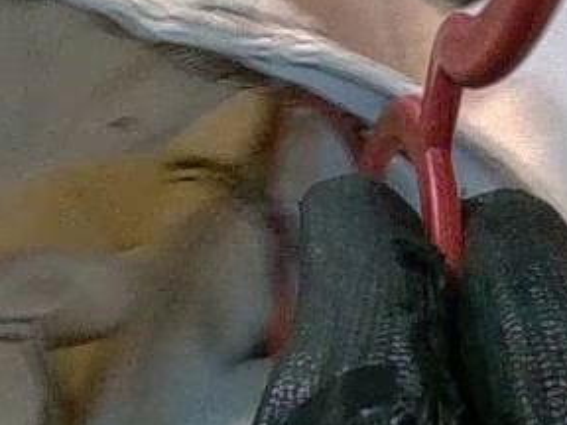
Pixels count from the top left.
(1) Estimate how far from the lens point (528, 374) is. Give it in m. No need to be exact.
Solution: 0.06 m
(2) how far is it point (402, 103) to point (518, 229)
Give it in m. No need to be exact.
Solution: 0.04 m
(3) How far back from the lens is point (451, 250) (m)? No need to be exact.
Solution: 0.08 m
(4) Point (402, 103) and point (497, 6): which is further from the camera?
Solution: Point (402, 103)
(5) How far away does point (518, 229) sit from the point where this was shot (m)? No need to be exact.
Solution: 0.08 m
